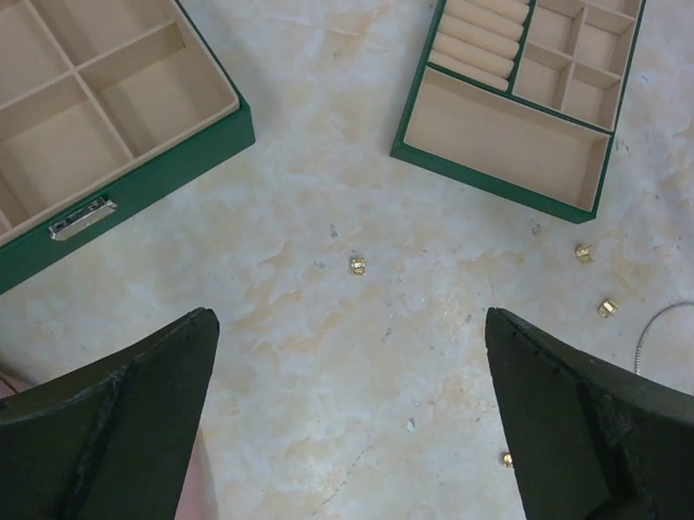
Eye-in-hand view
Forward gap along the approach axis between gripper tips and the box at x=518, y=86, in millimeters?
~256 millimeters
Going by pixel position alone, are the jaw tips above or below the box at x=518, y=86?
below
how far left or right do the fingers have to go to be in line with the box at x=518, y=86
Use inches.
5.2 inches right
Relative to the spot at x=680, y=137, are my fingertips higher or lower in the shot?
lower
